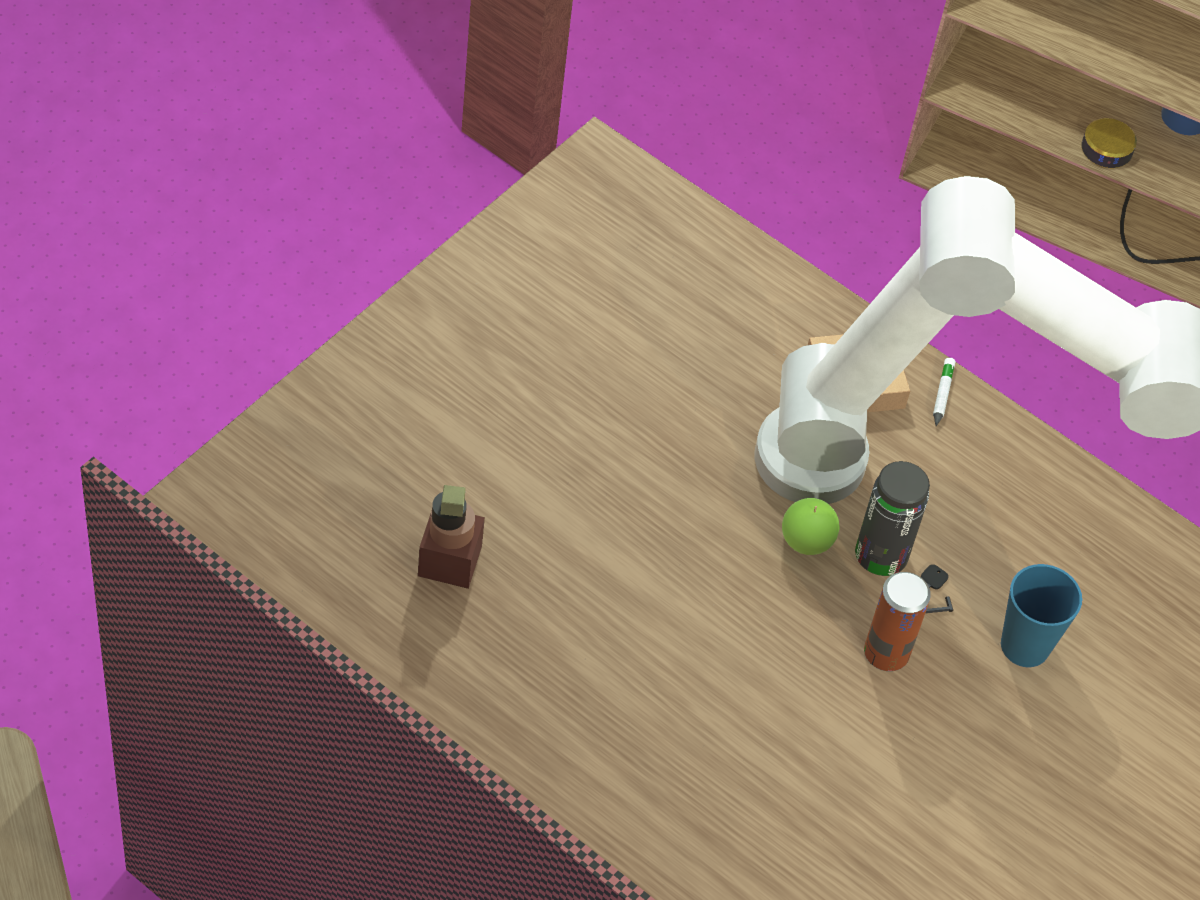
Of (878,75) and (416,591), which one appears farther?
(878,75)

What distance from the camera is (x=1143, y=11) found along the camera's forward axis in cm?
441.1

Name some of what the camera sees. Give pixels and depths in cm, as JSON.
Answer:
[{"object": "block", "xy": [453, 500], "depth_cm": 303.9}, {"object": "cup", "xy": [1038, 613], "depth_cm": 314.7}]

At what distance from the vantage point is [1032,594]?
123.02 inches

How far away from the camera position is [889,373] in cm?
307.0

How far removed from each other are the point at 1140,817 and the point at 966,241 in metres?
0.679

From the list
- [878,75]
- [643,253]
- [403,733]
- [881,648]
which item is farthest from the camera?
[878,75]

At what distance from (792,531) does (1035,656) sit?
31.0cm

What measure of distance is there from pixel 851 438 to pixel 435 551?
1.615ft

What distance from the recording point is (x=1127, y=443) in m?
4.409

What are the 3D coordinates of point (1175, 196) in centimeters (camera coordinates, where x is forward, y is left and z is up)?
(445.2, -93.2, 41.0)

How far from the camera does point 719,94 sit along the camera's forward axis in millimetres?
4771

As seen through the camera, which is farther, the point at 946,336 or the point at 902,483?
the point at 946,336

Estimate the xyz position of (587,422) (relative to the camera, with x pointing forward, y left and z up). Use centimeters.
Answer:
(328.4, 1.5, 3.3)

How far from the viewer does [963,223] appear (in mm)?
2894

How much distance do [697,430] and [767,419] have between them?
87 millimetres

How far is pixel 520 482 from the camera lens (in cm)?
322.5

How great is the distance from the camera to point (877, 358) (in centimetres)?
305.1
